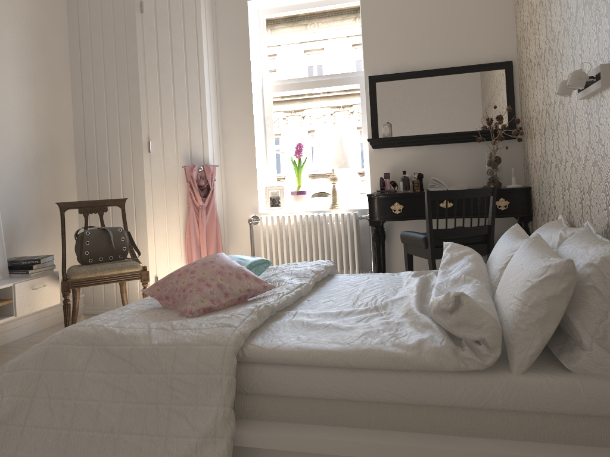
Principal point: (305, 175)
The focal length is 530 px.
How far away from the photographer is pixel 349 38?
446 cm

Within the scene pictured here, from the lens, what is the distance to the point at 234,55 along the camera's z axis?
4.44m

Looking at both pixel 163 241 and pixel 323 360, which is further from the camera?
pixel 163 241

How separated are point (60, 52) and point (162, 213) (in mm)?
1466

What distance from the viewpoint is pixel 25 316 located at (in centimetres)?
355

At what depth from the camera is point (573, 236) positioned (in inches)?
66.2

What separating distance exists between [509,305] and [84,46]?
375cm

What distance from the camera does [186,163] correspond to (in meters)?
4.12

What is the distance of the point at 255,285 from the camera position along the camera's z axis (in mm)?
1972

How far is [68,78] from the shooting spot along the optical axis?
4104 millimetres

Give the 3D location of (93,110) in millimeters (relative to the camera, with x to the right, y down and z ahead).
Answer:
(-1642, -502, 4075)

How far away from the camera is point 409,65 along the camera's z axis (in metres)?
4.05

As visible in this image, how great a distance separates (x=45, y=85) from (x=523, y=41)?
3384mm

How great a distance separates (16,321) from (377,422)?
2.98 meters

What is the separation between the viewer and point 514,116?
3821 millimetres

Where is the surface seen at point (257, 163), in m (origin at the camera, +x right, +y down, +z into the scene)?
(-0.40, -0.10, 4.43)

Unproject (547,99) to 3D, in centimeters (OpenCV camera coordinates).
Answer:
(126, -40, 274)

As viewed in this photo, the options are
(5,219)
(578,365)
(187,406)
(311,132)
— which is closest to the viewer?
(578,365)

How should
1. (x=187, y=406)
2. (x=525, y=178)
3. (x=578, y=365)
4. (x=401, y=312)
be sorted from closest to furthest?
(x=578, y=365) → (x=187, y=406) → (x=401, y=312) → (x=525, y=178)

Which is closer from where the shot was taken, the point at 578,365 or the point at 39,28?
the point at 578,365

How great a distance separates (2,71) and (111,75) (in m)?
0.75

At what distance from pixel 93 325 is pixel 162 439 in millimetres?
484

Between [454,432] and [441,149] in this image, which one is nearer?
[454,432]
